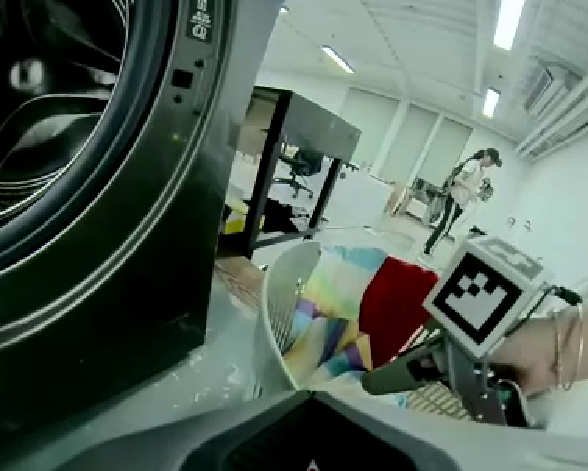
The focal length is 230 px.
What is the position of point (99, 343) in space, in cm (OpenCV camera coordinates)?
(-24.2, 12.2, 22.2)

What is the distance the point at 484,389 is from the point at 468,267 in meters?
0.097

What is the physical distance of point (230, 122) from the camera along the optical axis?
0.245 meters

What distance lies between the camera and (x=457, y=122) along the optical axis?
3.952m

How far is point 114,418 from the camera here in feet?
0.813

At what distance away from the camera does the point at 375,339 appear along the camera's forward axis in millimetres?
350

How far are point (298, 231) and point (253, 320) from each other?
1.832 feet

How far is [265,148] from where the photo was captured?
2.275 ft

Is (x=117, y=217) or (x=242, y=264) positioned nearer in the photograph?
(x=117, y=217)

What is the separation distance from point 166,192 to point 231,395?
0.354 metres

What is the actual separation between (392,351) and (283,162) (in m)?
2.982

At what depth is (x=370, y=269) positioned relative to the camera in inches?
14.12

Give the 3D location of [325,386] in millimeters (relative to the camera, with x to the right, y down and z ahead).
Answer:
(44, 218, 295)

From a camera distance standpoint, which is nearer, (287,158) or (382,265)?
(382,265)

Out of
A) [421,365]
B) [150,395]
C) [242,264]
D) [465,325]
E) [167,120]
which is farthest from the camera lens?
[242,264]

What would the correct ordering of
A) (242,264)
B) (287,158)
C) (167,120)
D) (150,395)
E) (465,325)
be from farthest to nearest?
(287,158) > (242,264) > (150,395) > (167,120) > (465,325)

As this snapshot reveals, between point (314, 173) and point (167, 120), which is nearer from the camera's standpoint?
point (167, 120)

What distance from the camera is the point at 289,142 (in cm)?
69.4

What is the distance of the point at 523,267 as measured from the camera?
0.381ft

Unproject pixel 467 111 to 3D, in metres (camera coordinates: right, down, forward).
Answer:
(3.217, -2.502, 3.687)

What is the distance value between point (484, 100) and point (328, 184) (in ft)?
13.608

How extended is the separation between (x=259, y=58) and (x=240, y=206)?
25.00 inches

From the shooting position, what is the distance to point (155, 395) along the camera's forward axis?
12.14 inches
